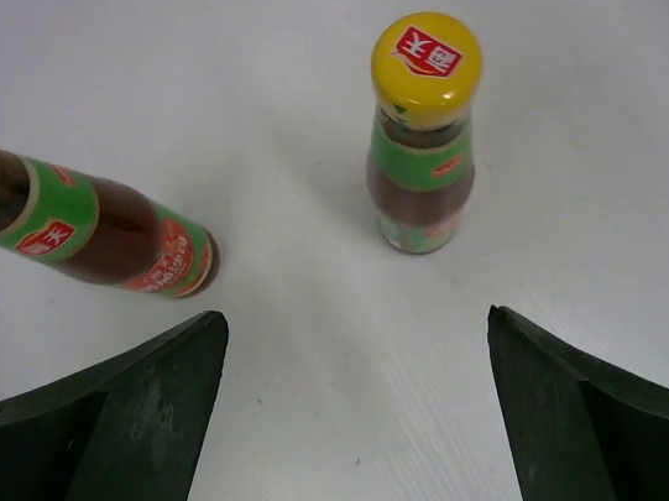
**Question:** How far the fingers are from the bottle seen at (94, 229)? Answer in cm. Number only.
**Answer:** 13.2

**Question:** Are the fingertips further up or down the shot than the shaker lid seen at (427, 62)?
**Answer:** down

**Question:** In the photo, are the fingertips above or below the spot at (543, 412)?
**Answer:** above

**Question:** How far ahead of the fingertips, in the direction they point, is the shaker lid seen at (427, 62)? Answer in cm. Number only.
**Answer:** 5.2

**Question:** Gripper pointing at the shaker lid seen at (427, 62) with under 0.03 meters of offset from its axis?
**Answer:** no

